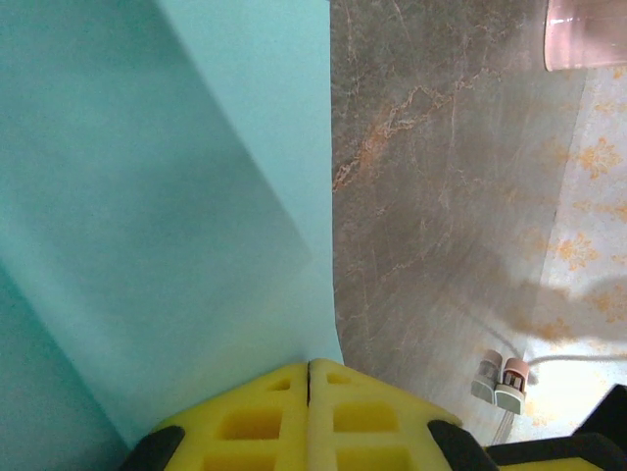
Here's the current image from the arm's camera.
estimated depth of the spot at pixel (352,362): 12 cm.
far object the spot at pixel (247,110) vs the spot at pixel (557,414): The spot at pixel (557,414).
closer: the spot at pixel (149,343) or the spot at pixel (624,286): The spot at pixel (149,343).
